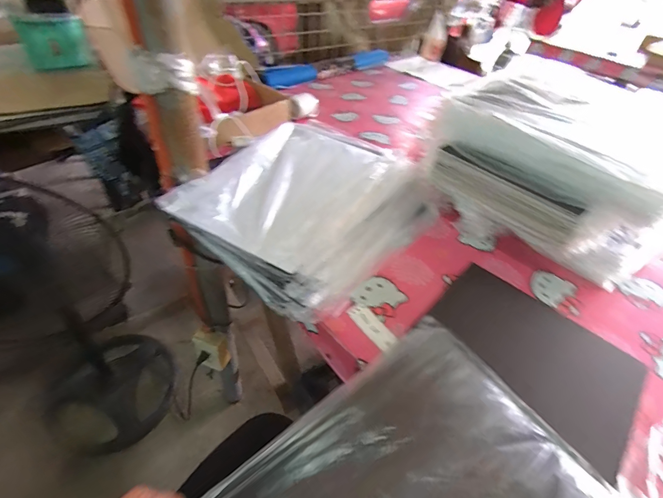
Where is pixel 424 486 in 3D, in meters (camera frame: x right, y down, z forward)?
(0.088, 0.225, 0.341)

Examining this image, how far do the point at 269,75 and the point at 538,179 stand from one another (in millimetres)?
846

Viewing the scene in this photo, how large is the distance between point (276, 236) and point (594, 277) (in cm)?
51.3

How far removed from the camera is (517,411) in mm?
409

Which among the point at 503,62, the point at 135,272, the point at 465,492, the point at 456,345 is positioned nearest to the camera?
the point at 465,492

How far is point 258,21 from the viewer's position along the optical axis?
4.160 feet

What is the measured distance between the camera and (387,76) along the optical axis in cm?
132.6

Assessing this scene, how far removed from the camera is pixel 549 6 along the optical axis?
1514mm

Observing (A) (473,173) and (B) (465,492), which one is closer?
(B) (465,492)

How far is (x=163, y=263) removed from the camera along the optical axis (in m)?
1.397

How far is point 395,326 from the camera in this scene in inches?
20.13

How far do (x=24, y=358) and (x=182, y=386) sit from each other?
1.960 ft

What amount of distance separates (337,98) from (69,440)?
4.703 ft

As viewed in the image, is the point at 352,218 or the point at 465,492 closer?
the point at 465,492

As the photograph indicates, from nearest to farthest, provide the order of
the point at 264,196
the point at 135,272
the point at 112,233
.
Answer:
the point at 264,196 → the point at 112,233 → the point at 135,272

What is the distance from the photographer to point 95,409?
1172 mm

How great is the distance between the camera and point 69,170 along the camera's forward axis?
2.011 meters

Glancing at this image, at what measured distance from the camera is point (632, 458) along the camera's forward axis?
395mm

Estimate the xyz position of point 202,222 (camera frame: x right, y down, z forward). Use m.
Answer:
(-0.202, -0.042, 0.540)

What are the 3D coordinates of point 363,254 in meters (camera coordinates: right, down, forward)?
(0.051, 0.008, 0.560)

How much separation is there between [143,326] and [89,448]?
0.427 metres

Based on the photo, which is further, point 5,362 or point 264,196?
point 5,362

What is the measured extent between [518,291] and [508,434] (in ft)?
0.728
